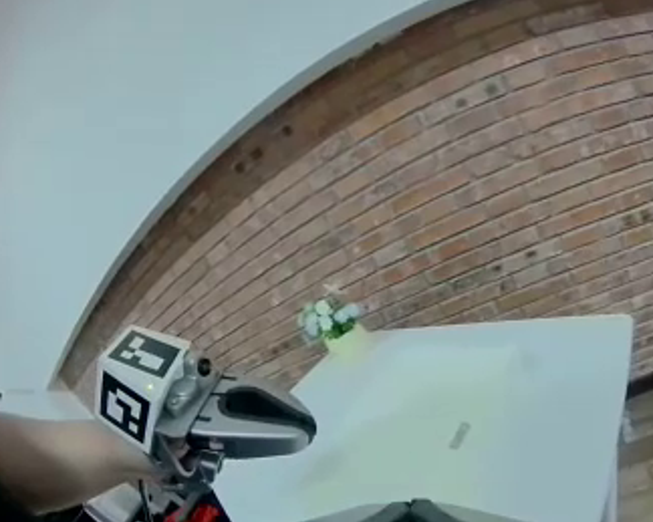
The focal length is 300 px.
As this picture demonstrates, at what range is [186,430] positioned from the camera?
228mm

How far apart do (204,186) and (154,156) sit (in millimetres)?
194

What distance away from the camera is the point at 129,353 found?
251 mm

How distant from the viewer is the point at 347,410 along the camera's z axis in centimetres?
57.7

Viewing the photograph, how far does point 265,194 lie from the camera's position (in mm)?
1030

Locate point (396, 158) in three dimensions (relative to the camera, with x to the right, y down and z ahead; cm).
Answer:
(18.2, -29.3, 86.4)

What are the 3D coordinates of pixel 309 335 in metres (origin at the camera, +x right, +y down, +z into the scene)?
(-0.050, 0.196, 0.819)

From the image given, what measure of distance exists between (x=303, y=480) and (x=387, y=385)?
0.808 ft

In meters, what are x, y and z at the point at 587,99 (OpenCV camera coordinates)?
(0.640, -0.491, 0.632)

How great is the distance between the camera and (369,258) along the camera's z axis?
97.2 cm

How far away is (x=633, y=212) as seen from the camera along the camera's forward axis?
2.091 feet

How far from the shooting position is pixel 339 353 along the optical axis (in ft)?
2.577

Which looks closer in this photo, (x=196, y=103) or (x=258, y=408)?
(x=258, y=408)

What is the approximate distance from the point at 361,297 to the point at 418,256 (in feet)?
0.768

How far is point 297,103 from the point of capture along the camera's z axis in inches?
36.03

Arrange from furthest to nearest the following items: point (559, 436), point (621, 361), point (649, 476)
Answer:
1. point (649, 476)
2. point (621, 361)
3. point (559, 436)

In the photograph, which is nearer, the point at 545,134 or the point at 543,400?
the point at 543,400

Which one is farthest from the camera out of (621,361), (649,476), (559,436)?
(649,476)

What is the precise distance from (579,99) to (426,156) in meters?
0.449

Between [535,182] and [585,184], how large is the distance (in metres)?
0.151

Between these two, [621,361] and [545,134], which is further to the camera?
[545,134]

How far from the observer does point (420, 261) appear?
3.011 feet

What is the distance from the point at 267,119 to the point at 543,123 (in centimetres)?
76.9
